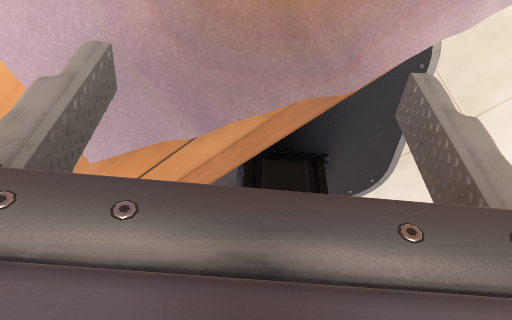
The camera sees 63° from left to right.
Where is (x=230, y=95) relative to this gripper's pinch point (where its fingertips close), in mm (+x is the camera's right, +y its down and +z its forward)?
(-16, -6, 74)

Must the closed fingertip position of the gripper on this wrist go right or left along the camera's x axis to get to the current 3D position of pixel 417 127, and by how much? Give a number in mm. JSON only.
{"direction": "right", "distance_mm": 55}

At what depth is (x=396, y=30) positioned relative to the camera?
0.21 meters

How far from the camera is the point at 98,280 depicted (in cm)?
6.0

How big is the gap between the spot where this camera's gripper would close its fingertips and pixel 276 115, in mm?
86

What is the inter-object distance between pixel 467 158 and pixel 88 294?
0.338ft

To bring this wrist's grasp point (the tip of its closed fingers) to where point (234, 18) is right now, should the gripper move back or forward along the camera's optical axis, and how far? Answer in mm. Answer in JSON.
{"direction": "forward", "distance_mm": 47}

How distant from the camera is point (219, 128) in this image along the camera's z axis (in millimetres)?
251

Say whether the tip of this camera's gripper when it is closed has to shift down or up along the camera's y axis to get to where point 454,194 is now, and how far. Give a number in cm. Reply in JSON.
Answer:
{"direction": "down", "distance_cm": 4.0}

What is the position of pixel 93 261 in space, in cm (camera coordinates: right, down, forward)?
(-2.5, 1.6, 6.4)

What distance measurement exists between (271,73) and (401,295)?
176mm

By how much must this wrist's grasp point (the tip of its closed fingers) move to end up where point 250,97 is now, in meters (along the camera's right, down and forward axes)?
(-0.005, -0.005, 0.074)

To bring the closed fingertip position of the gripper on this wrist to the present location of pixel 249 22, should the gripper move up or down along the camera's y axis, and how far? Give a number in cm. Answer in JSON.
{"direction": "up", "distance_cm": 3.8}

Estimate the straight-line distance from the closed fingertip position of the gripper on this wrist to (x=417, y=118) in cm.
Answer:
5.9

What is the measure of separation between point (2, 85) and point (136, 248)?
218mm

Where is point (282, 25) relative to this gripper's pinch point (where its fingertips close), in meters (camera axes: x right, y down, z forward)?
(0.011, -0.037, 0.047)

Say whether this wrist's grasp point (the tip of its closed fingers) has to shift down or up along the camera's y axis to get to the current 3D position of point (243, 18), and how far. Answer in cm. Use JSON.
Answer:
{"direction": "up", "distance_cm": 4.0}

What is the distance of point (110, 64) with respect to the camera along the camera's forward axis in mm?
151

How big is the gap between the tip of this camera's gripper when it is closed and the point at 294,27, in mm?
60

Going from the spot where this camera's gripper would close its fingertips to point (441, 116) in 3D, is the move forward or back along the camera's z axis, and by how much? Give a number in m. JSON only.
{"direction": "back", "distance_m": 0.028}
